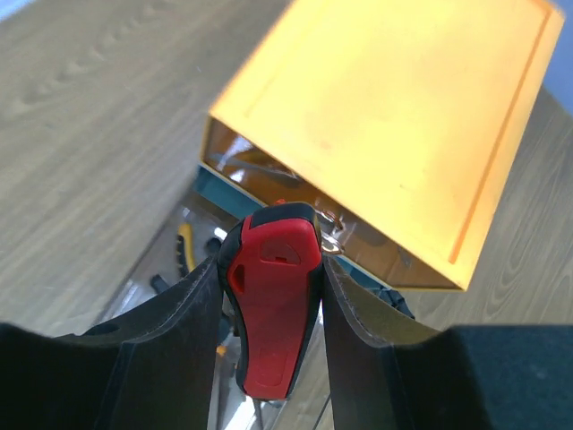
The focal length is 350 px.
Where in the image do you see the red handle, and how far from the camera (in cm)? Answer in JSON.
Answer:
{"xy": [273, 305], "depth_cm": 14.2}

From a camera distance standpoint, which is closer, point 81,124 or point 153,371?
point 153,371

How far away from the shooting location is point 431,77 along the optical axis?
8.28 inches

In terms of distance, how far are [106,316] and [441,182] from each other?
25.1 cm

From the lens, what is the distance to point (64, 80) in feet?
0.919

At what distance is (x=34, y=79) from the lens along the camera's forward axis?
27.3 cm

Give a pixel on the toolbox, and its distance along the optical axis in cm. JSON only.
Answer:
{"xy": [394, 117], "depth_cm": 19.6}

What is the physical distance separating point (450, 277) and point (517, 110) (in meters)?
0.125

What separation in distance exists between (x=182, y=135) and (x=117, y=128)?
0.051m

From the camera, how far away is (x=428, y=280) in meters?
0.204

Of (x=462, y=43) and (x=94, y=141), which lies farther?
(x=94, y=141)

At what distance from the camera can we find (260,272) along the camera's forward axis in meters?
0.131

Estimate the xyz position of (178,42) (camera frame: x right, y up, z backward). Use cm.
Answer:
(-10.0, 16.1, -31.6)

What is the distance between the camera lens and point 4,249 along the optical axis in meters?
0.248

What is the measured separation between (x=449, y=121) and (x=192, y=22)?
252mm

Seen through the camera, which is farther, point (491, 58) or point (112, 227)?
point (112, 227)

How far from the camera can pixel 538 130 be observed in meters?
0.448

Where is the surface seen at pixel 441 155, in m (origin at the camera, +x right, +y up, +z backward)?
(0.089, 0.037, -0.202)

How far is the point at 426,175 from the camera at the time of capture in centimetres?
19.6
